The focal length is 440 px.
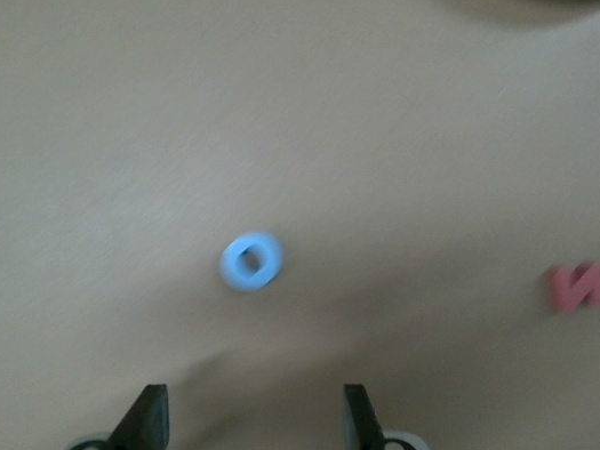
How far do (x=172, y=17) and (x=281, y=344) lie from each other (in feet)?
0.535

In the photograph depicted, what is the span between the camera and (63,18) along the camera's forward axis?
0.658 feet

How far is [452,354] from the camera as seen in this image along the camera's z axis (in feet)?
0.730

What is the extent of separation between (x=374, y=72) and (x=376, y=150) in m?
0.038

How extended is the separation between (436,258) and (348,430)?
109mm

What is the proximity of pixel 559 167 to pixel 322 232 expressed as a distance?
0.422 feet

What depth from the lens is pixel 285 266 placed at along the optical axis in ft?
0.697

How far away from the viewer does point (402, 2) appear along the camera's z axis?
0.224 meters

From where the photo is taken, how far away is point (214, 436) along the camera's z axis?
0.676 ft

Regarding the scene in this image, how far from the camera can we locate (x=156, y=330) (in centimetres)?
20.2

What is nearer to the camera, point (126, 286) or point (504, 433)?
point (126, 286)

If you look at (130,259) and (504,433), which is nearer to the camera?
(130,259)

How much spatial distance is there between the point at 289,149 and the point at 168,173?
5.8cm

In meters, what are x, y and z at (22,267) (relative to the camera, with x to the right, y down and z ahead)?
(-0.127, 0.020, 0.195)

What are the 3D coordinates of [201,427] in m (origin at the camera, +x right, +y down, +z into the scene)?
(-0.047, 0.096, 0.205)

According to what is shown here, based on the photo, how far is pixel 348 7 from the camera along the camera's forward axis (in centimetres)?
22.0

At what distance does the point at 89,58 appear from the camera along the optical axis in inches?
7.95

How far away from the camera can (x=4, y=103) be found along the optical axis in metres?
0.196

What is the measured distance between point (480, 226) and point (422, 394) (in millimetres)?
89

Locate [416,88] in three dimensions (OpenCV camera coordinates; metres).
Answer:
(0.058, -0.068, 0.224)
